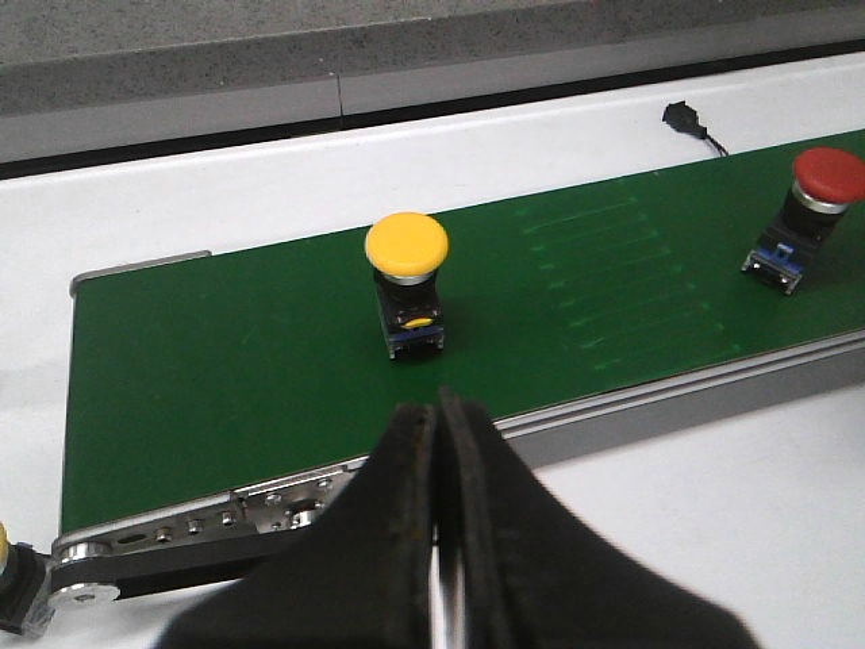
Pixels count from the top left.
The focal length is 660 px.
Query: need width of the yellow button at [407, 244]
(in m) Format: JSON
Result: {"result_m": 0.036}
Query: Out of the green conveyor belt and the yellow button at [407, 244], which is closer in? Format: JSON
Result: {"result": "yellow button"}
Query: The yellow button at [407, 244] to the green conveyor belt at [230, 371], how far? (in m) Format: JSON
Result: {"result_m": 0.124}
